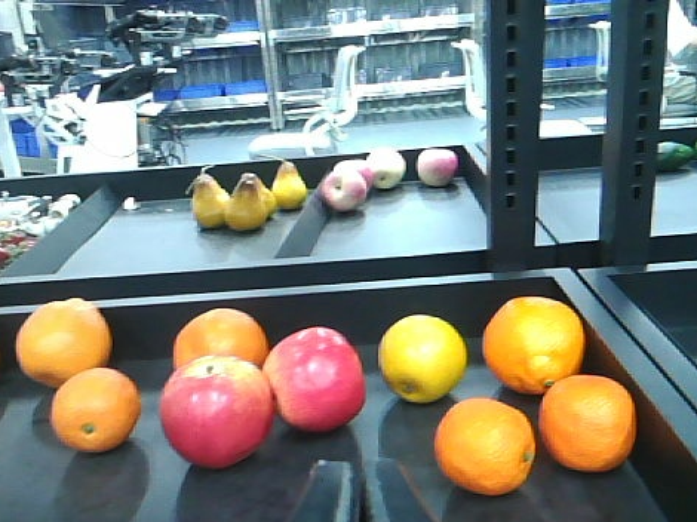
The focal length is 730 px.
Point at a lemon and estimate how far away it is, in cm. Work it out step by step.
Position in the image: (421, 352)
Opposite edges: (391, 326), (453, 388)
Size in pixels = sqrt((453 - 391)^2 + (388 - 326)^2) = 88 px
Physical size ≈ 8.3 cm
Depth = focal length * physical size / size in pixels = 730 * 8.3 / 88 = 68.9 cm
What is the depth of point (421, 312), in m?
0.839
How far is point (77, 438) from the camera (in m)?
0.652
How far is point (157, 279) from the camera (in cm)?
93.7
